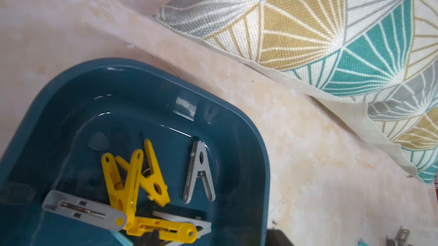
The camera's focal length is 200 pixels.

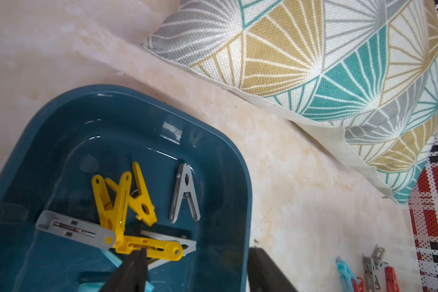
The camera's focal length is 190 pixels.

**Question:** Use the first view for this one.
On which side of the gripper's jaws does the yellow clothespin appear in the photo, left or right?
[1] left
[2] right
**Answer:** [1] left

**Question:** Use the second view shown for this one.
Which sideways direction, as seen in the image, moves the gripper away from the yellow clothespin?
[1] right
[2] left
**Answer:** [1] right

